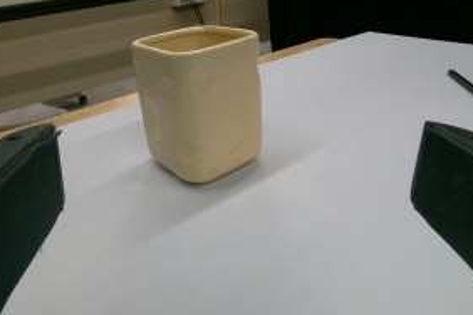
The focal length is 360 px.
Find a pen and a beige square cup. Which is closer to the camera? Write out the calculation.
Pen: at (463, 82), depth ≈ 42.0 cm
Beige square cup: at (195, 61), depth ≈ 24.3 cm
Compare the depths: 24.3 < 42.0
Answer: beige square cup
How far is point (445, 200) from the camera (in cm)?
8.0
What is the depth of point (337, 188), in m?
0.267
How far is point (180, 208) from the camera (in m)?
0.265
